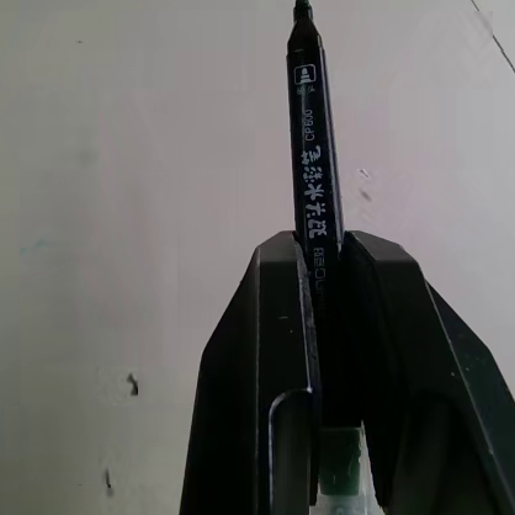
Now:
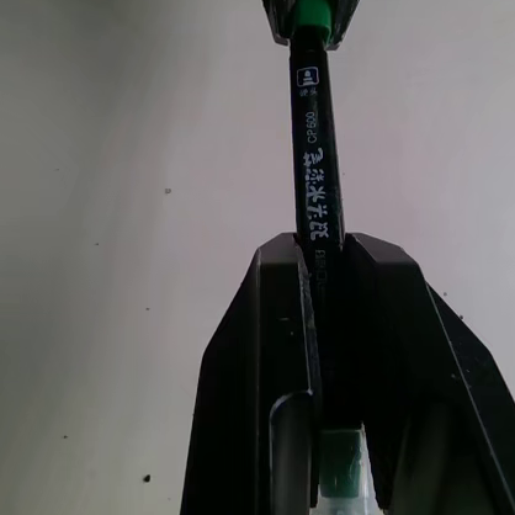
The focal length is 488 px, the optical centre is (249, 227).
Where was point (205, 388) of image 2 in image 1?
on the gripper
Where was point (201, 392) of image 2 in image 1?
on the gripper
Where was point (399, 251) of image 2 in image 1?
on the gripper
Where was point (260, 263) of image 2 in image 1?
on the gripper
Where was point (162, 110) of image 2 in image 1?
out of view
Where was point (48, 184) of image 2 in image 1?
out of view
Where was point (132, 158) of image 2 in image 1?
out of view
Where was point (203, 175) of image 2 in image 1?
out of view
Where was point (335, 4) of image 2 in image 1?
out of view
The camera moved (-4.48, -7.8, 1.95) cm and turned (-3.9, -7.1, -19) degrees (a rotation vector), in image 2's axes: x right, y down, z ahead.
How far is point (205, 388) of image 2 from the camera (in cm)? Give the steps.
Same point in image 1: it moves with the camera, so can't triangulate
Depth by eye: about 6.2 cm
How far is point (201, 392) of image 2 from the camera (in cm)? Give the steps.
Same point in image 1: it moves with the camera, so can't triangulate
Depth by eye: about 6.2 cm
